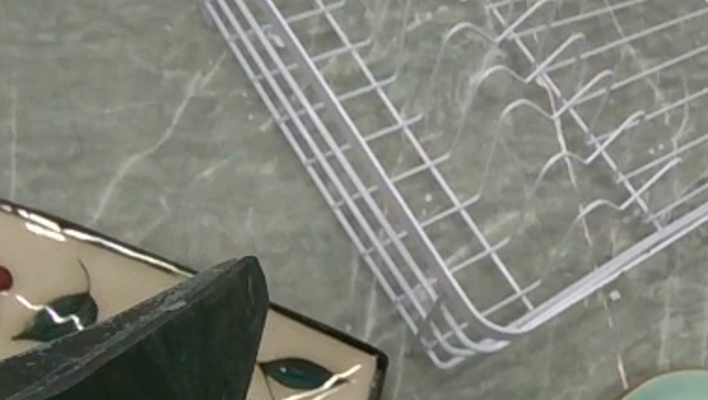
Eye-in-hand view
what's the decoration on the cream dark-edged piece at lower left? It has dark green leaves, a bit of red and thin curving stems.
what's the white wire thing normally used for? It's a rack for holding washed dishes while they drain and dry.
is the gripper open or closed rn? Can't tell, only one dark finger is clearly in view.
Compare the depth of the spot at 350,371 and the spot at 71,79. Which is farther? the spot at 71,79
